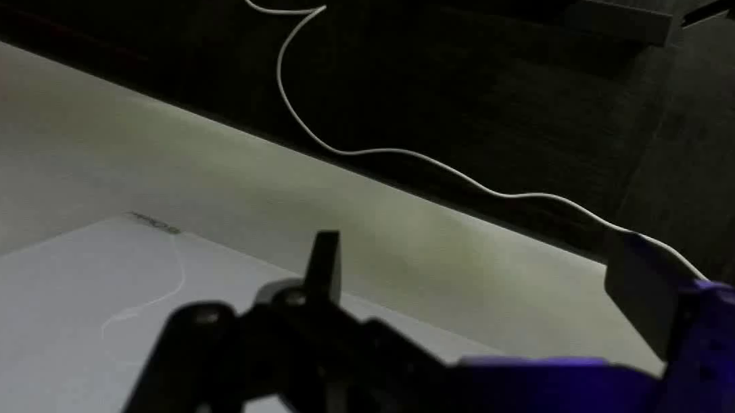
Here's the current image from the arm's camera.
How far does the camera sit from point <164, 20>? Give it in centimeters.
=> Somewhere near 133.0 cm.
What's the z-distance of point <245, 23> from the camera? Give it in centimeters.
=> Looks like 130.1 cm.
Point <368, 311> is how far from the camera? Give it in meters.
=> I'd estimate 0.446 m.
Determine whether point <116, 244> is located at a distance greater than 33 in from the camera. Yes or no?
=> no
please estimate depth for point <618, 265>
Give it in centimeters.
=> Point <618, 265> sits about 15.2 cm away.
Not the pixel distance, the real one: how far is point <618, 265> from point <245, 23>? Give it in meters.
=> That's roughly 1.314 m.
